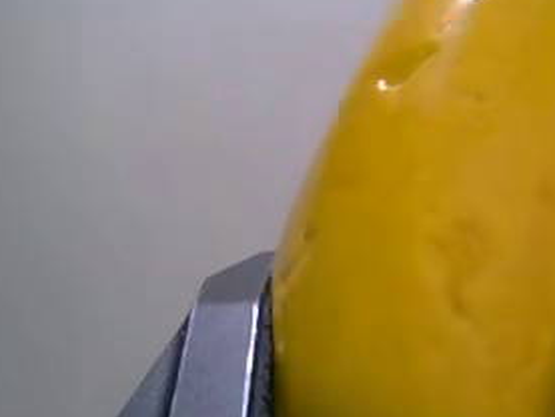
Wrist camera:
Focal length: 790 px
**Question:** How far does the surface at (149, 401) sit from the surface at (515, 207)? Round it.
**Answer:** The distance is about 3 cm.

**Question:** I need to know: is the surface at (459, 355) over 11 cm from the camera?
**Answer:** no

**Question:** the depth at the surface at (149, 401)? Round it.
**Answer:** It's about 7 cm away.

